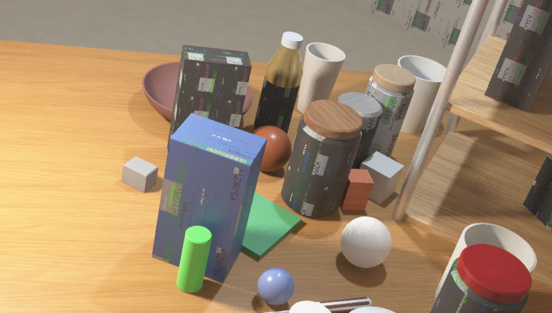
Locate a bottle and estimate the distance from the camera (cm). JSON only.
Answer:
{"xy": [280, 85], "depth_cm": 107.1}

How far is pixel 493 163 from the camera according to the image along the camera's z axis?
1.206 meters

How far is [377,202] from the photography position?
3.490ft

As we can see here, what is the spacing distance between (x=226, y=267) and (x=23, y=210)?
0.864 feet

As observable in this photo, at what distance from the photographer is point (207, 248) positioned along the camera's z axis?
2.650 ft

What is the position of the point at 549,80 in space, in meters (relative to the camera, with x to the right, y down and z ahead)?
(0.400, -0.111, 1.068)

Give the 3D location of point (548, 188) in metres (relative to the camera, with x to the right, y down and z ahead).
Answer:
(0.401, 0.047, 1.075)

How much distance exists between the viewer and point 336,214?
1.018 m

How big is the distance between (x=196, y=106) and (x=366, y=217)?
0.272 m

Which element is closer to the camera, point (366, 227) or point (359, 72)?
point (366, 227)

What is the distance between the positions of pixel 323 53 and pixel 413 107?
17.5cm

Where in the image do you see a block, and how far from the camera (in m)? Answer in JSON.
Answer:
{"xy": [382, 175], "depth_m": 1.041}

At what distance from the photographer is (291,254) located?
0.929 meters

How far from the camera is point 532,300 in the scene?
954 millimetres

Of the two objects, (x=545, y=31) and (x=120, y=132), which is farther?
(x=120, y=132)

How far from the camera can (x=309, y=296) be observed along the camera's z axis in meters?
0.874

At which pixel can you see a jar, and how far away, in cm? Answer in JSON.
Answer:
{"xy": [484, 282], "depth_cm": 74.6}

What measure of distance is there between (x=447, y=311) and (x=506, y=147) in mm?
581

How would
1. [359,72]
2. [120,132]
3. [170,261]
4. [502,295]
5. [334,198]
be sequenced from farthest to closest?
[359,72] > [120,132] > [334,198] > [170,261] > [502,295]

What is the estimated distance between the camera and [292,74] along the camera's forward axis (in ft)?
3.493
